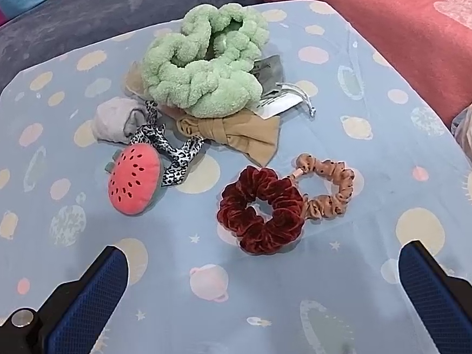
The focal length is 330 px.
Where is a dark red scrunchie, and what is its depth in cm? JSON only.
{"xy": [258, 235], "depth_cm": 28.2}
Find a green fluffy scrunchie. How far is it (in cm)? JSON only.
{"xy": [210, 85], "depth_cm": 32.0}
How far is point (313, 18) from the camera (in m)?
0.563
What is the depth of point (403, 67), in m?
0.576
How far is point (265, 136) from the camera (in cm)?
35.5
